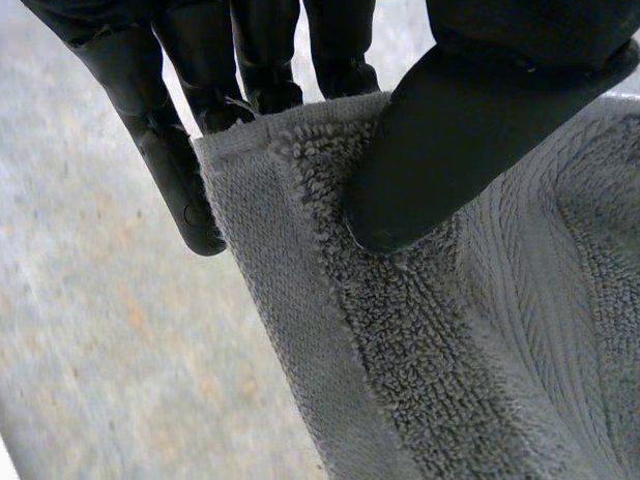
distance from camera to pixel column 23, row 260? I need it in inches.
It's about 24.0 inches away.
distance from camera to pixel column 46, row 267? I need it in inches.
It's about 24.2 inches away.
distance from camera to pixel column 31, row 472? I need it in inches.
It's about 21.7 inches away.
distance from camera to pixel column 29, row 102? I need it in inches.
It's about 25.9 inches away.
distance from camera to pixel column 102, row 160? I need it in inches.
It's about 26.1 inches away.
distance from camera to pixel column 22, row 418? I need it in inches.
It's about 22.2 inches away.
